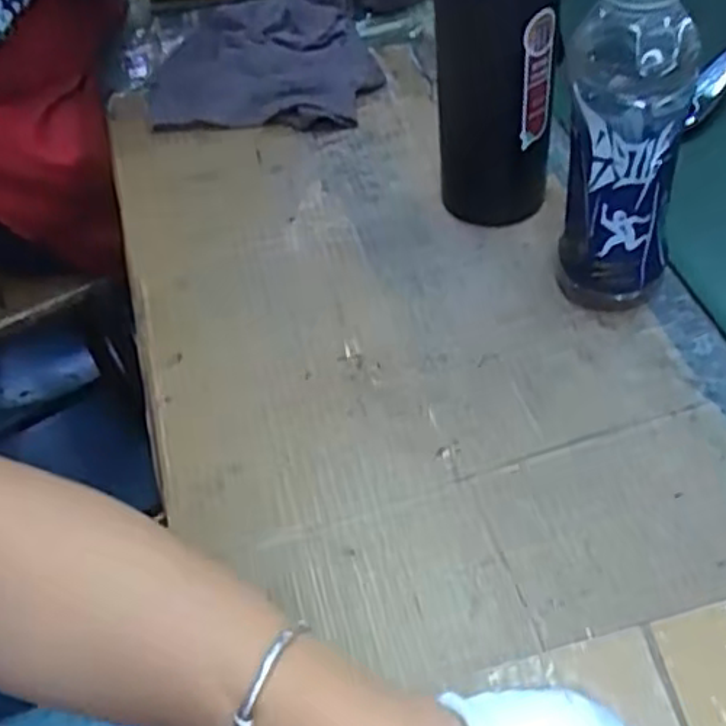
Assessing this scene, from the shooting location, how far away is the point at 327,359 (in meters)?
0.541

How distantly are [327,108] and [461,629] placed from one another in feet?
1.475

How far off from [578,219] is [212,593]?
0.303 meters

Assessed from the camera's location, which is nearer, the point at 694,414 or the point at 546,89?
the point at 694,414

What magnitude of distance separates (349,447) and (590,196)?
0.659 ft

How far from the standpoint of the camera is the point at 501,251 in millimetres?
578

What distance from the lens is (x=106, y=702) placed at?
33.2 cm

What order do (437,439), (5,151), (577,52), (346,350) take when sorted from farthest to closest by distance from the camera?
(5,151)
(346,350)
(437,439)
(577,52)

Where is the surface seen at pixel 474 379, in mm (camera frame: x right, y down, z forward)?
(69, 10, 515)

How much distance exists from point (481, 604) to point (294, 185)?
0.380 m

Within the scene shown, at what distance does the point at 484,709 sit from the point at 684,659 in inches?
4.63

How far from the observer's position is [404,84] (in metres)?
0.752

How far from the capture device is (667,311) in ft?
1.732

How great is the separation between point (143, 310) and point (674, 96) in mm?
361

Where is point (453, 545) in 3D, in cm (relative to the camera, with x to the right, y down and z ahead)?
(4.8, 9.5, 44.3)

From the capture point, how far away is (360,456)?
48.6cm

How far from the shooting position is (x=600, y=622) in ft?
1.325

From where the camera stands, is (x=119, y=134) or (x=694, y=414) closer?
(x=694, y=414)

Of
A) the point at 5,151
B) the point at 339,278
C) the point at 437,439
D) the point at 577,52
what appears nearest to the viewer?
the point at 577,52

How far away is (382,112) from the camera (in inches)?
28.44

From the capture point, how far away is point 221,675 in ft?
1.034

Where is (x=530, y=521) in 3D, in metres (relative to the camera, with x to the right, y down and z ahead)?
(0.090, 0.085, 0.446)
